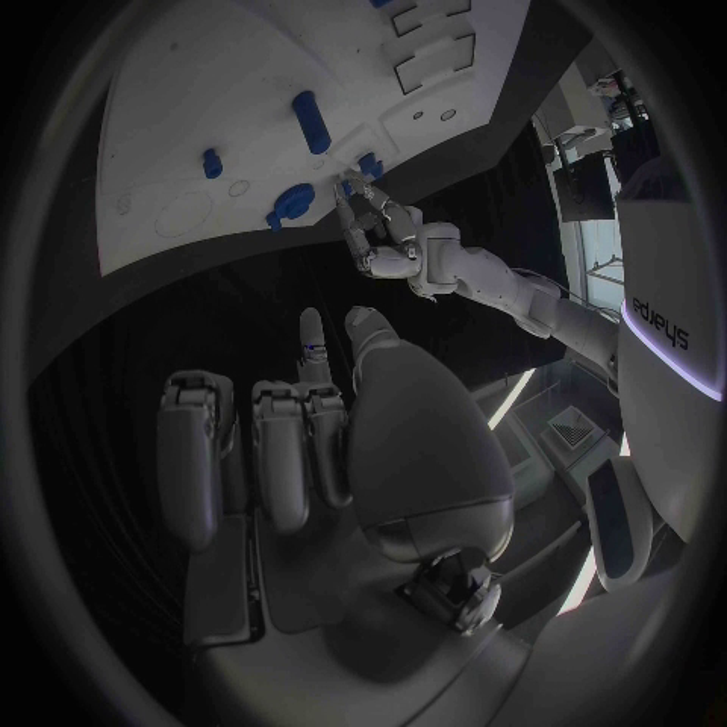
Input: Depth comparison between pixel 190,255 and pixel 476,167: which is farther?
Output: Pixel 476,167.
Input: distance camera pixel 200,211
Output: 15.1 centimeters.
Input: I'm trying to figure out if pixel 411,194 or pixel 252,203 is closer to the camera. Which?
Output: Pixel 252,203.
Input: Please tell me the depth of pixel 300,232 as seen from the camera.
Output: 40.8 centimeters.
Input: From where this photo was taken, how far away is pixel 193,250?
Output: 20.7 centimeters.
